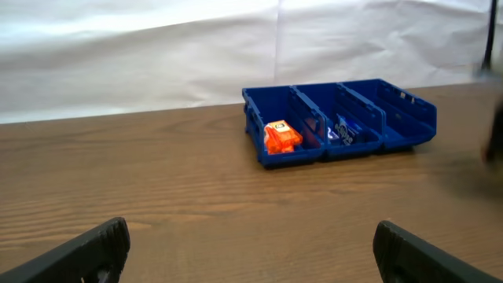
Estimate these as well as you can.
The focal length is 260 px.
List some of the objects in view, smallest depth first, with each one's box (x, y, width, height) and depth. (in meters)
orange snack package: [264, 120, 39, 34]; 0.409 m
dark blue snack package: [334, 114, 31, 31]; 0.440 m
blue plastic bin: [342, 79, 95, 71]; 0.444 m
blue plastic bin: [242, 86, 83, 81]; 0.503 m
blue plastic bin: [293, 83, 91, 76]; 0.522 m

